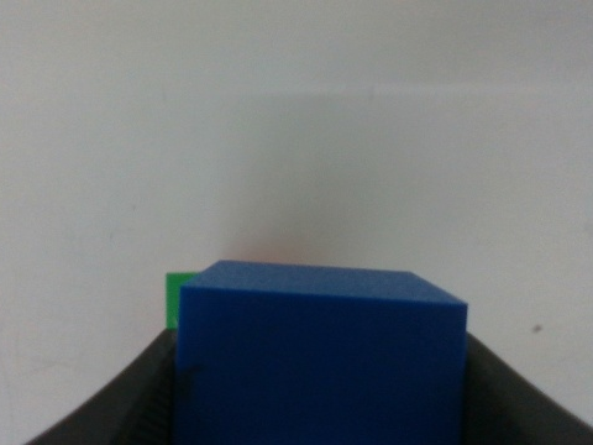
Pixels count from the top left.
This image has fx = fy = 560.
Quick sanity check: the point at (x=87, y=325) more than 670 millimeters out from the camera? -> No
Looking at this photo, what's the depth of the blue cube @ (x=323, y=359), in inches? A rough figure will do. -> 4 inches
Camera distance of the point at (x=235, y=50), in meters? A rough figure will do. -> 0.32 meters
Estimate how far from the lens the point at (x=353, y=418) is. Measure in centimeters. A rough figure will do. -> 10 centimeters
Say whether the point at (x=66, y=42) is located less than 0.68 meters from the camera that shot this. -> Yes
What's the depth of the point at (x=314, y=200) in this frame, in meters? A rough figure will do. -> 0.30 meters
